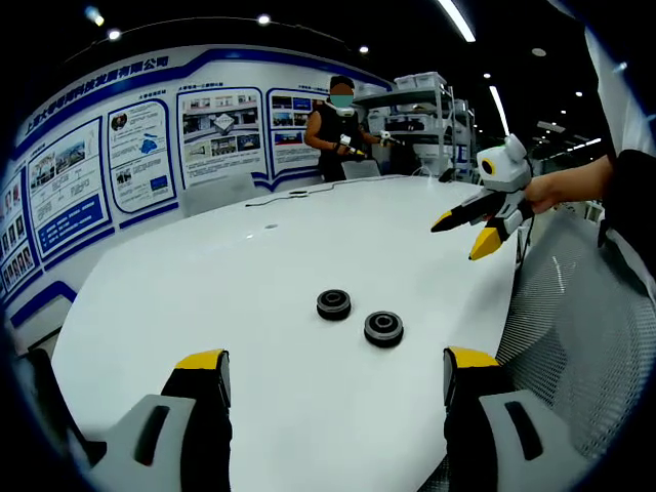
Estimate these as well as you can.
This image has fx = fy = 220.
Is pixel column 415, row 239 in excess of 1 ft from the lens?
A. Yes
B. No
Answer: A.
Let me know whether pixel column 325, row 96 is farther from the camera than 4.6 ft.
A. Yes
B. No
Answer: A.
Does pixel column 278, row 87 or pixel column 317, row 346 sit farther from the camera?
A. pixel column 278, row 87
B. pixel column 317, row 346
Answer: A.
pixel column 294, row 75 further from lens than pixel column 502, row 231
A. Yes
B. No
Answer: A.
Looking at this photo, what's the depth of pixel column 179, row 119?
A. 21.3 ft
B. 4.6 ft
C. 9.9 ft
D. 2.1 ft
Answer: B.
